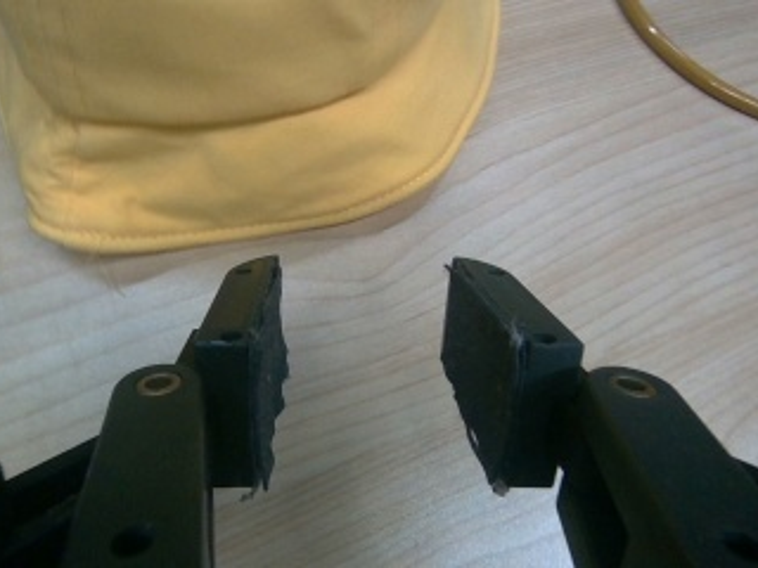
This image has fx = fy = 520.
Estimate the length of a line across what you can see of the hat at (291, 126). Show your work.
Physical size: about 14.7 cm
Edges: (5, 126), (470, 126)
Apparent size = 470 - 5 = 465 px
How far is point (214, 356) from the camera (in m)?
0.077
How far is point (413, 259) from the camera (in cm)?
16.8
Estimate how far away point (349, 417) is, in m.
0.149
